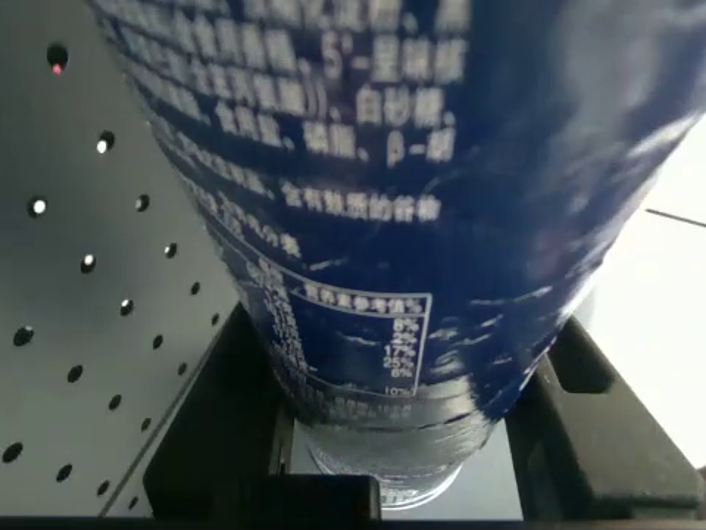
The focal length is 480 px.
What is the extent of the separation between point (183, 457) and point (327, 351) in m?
0.028

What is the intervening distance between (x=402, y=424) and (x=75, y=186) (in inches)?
4.00

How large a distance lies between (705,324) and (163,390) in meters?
0.286

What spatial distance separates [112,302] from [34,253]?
0.033 meters

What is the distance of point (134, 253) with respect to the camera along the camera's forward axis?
15.0cm

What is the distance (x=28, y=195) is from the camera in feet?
0.366

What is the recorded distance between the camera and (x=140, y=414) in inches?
6.86

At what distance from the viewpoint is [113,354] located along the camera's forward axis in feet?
0.502

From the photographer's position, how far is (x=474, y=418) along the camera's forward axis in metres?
0.081

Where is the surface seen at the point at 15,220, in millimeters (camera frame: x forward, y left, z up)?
(110, 78, 10)

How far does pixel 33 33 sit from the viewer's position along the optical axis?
0.103m

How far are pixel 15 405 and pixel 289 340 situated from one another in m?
0.101

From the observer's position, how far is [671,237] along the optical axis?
31.4cm

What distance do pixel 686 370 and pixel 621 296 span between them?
51mm

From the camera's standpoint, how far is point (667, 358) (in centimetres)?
26.1

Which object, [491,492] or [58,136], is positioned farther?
[491,492]

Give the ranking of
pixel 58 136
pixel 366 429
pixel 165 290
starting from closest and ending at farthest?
1. pixel 366 429
2. pixel 58 136
3. pixel 165 290

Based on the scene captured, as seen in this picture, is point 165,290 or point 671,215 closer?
point 165,290

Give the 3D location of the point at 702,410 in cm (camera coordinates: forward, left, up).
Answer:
(24.4, -17.6, -7.3)

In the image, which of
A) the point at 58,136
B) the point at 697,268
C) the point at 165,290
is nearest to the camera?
the point at 58,136

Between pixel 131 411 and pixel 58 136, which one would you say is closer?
pixel 58 136

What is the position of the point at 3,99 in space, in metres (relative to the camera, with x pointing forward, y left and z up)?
(0.101, 0.073, 0.035)

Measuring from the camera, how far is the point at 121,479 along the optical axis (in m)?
0.174
